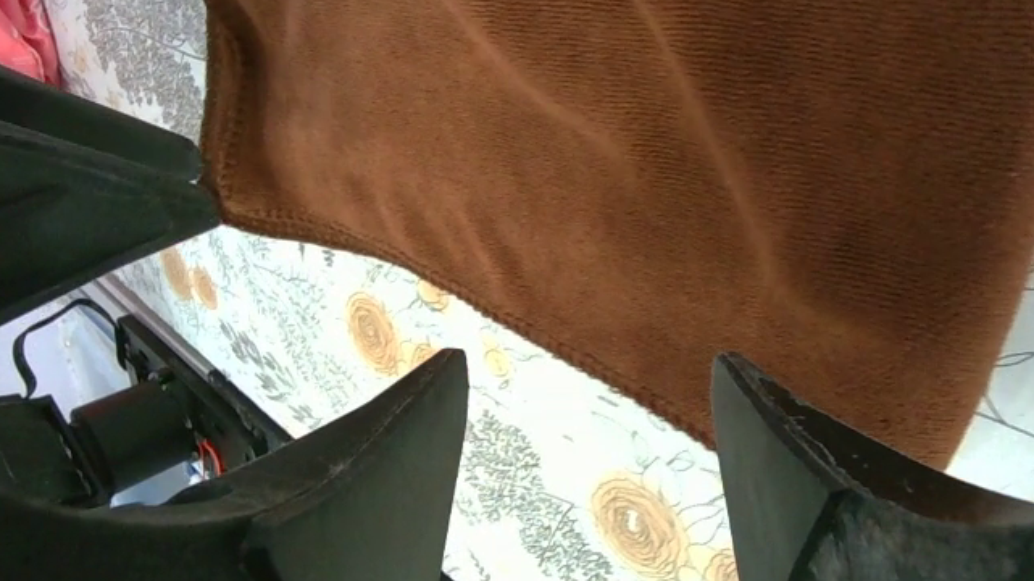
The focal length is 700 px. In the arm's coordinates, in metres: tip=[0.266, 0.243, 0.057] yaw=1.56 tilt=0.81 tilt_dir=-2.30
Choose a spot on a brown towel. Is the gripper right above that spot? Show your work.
Brown towel: pixel (673, 108)
Where the gripper would land: (689, 299)
Offset right in the image ≈ -0.007 m
Offset up in the image ≈ 0.047 m
Image right, in the arm's axes = (cos(yaw), sin(yaw)) = (cos(1.56), sin(1.56)) = (0.011, 1.000)
Image up, in the arm's axes = (-sin(yaw), cos(yaw)) = (-1.000, 0.011)
Move = offset right · image right + offset up · image up = -0.007 · (0.011, 1.000) + 0.047 · (-1.000, 0.011) = (-0.047, -0.006) m
Target = tip + move = (0.266, 0.243) + (-0.047, -0.006) = (0.219, 0.237) m
Length of the move = √((-0.047)² + (-0.006)²) = 0.047 m
Lined up (within 0.02 m)? 0.047 ≥ 0.02, so no
